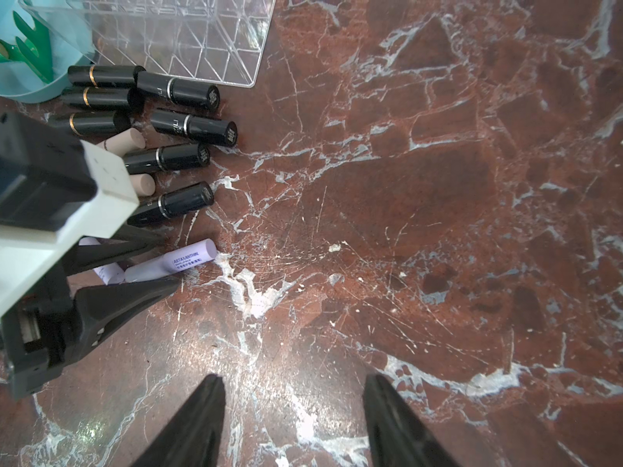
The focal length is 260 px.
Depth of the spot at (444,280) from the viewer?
19 centimeters.

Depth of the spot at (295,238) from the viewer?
21 centimeters.

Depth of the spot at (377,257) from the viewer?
20 centimeters.

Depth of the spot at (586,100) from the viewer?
19 centimeters.

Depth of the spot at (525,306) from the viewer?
19 centimeters.

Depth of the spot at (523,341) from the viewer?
18 centimeters.

